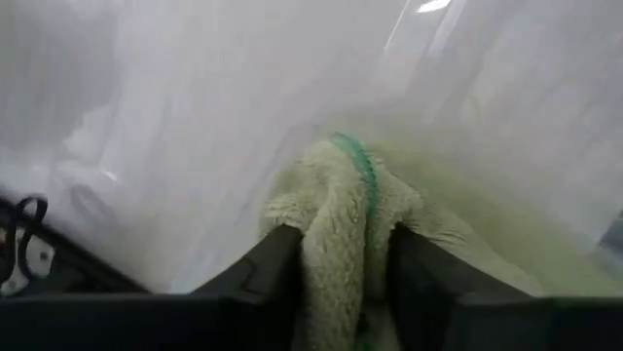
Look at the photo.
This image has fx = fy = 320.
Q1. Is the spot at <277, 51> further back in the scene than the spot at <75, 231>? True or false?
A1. false

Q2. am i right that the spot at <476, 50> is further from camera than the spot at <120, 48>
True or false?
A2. false

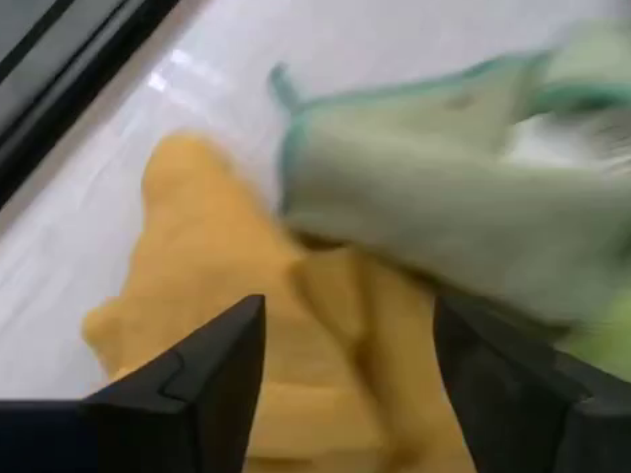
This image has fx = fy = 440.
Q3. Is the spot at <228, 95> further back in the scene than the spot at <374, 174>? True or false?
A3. true

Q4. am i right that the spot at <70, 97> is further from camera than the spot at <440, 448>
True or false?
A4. true

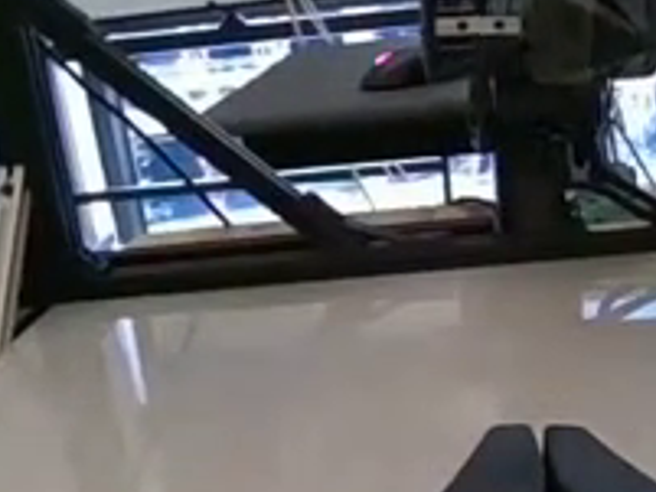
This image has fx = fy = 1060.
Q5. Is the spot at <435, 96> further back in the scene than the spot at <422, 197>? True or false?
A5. true

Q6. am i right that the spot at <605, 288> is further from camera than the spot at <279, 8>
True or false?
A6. false

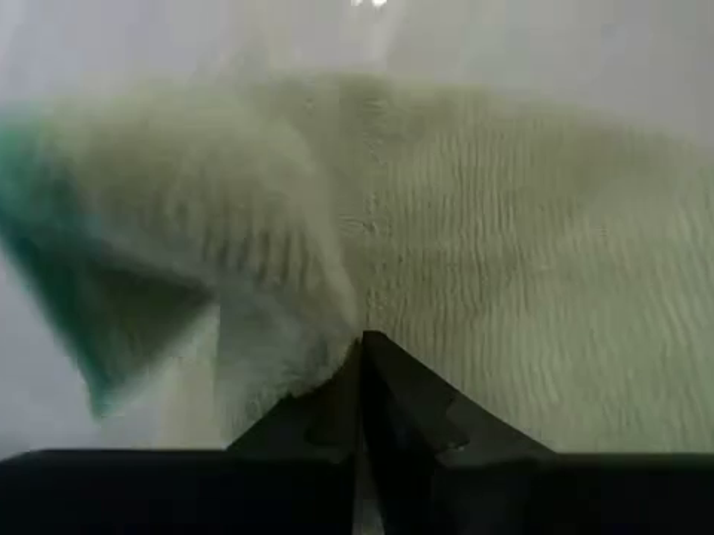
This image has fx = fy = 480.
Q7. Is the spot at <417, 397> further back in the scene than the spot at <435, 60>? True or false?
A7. false

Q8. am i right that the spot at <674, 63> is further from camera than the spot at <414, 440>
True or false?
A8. true

